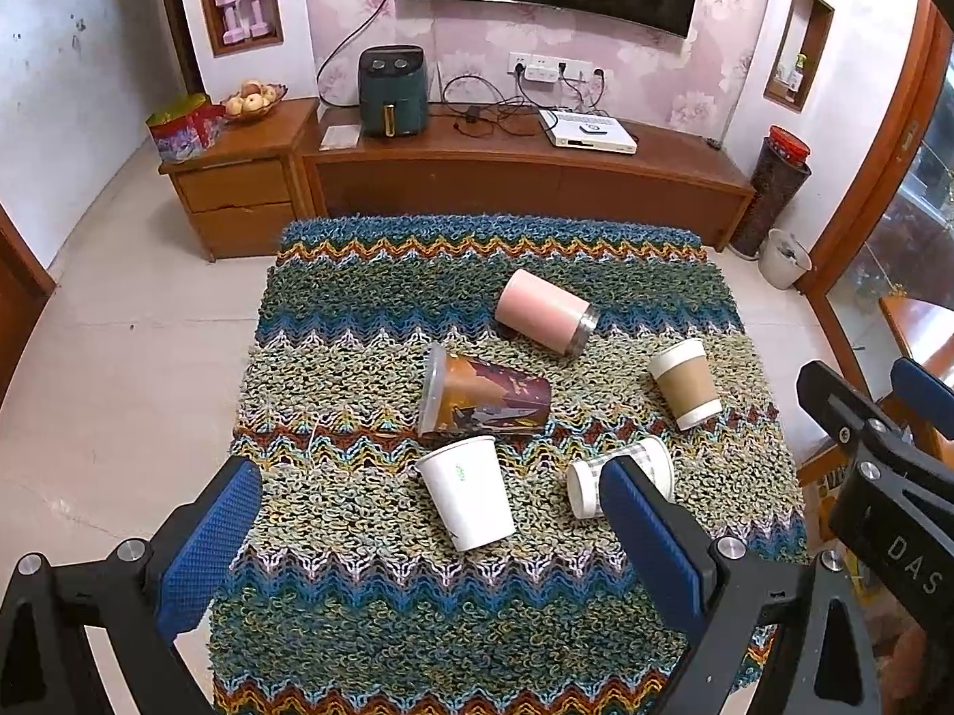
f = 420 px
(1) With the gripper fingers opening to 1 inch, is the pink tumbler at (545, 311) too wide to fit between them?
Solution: Yes
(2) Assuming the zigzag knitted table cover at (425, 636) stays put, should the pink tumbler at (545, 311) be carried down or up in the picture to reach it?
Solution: down
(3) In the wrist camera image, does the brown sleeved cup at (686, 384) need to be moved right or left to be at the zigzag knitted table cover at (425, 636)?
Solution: left
